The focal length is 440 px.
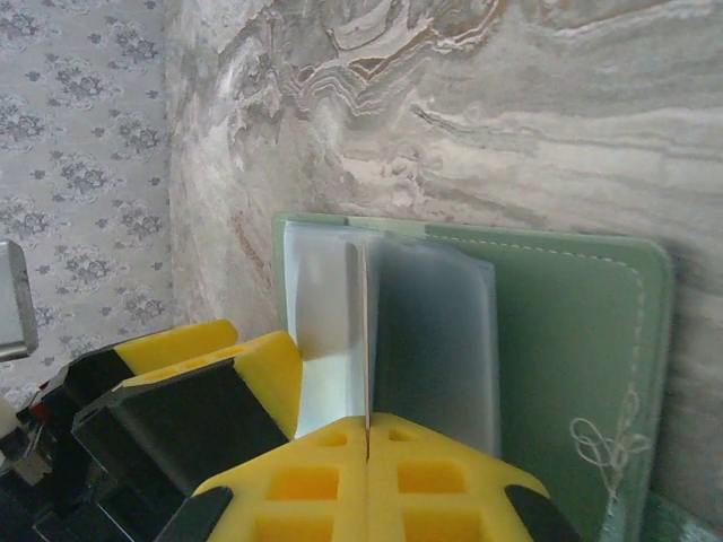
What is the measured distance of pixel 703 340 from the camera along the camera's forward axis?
66 mm

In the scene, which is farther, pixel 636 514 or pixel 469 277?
pixel 469 277

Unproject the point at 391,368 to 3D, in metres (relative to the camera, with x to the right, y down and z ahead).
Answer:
(0.008, 0.028, 0.128)

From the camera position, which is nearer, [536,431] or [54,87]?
[536,431]

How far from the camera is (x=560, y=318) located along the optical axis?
0.085 m

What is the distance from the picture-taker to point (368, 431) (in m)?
0.083

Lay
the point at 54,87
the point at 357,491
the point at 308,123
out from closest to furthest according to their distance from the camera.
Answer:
the point at 357,491
the point at 308,123
the point at 54,87

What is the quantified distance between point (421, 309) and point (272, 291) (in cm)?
13.1

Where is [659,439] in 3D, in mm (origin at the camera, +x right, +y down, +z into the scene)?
(49, 28, 72)

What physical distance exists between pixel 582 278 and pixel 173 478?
12.4cm

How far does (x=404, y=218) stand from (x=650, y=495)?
0.280 ft

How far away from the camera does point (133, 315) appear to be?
1.953 ft

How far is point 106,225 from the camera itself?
572mm

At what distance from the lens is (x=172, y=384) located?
13.1 cm

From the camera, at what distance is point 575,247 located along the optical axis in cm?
8.1

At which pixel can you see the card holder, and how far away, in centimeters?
(565, 339), 8.4 centimeters

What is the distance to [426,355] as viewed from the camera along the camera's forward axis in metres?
0.116

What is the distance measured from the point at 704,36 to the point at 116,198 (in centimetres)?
63.6
